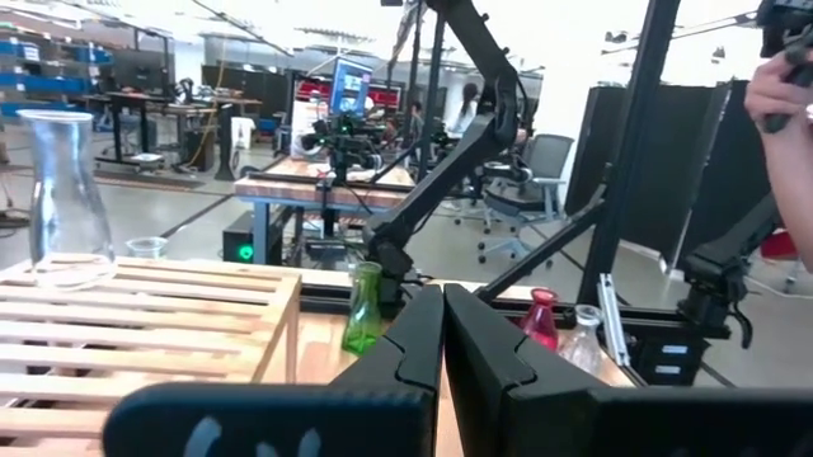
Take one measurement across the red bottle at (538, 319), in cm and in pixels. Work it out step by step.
Real size ~ 4.8 cm
Endpoints: (521, 319), (553, 319)
Size in pixels = 553 - 521 = 32 px
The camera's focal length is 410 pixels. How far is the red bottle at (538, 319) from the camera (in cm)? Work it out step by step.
Distance from the camera = focal length * real size / size in pixels = 410 * 4.8 / 32 = 61.5 cm
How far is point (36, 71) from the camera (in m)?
4.322
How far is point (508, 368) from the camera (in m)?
0.063
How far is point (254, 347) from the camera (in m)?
0.296
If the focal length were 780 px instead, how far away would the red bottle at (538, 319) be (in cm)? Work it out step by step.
Distance from the camera = focal length * real size / size in pixels = 780 * 4.8 / 32 = 117.0 cm
